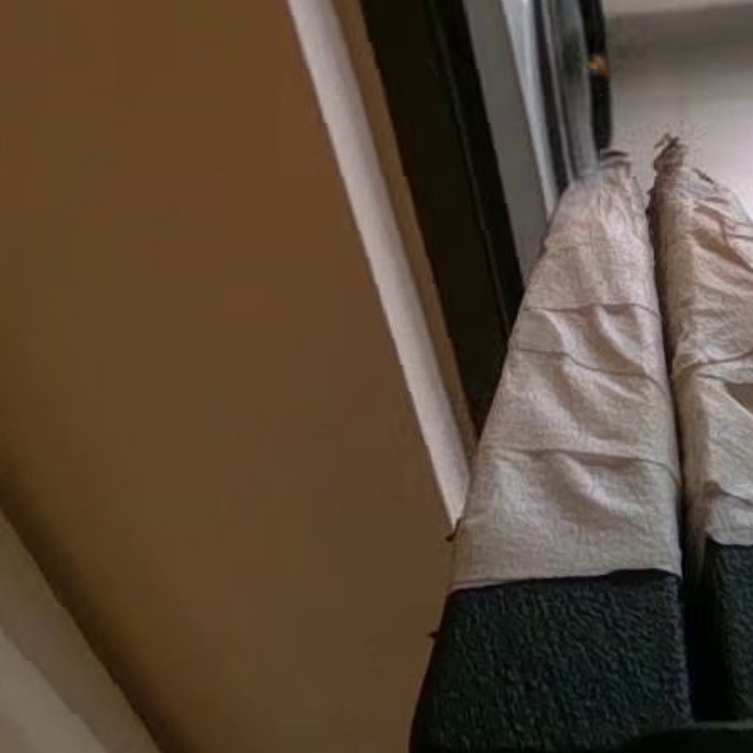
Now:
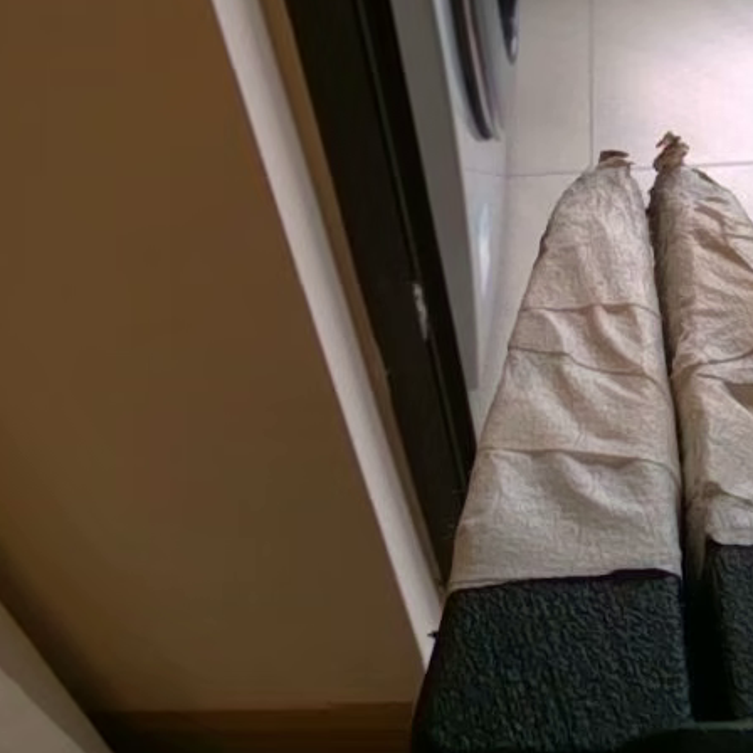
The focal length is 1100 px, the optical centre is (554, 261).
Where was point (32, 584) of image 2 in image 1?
[168, 706]
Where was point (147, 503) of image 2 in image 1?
[276, 632]
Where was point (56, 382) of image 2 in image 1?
[199, 521]
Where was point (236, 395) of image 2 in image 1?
[360, 533]
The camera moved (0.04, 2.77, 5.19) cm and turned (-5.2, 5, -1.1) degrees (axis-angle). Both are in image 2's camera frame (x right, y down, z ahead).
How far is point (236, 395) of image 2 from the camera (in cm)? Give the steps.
Match in image 1: (360, 533)
Lens distortion: small
Without the rotation = (360, 533) rotated by (5.2, -5, 1.1) degrees = (259, 429)
Disparity in y = 429 - 395 = 34 px
Pixels from centre = 429 - 261 = 168 px
Depth = (focal length * move down - pixels from centre * move ahead) / disparity = (1100 * 2.77 - 168 * 5.19) / 34 = (3047 - 871.92) / 34 = 2175.08 / 34 = 64.0 cm
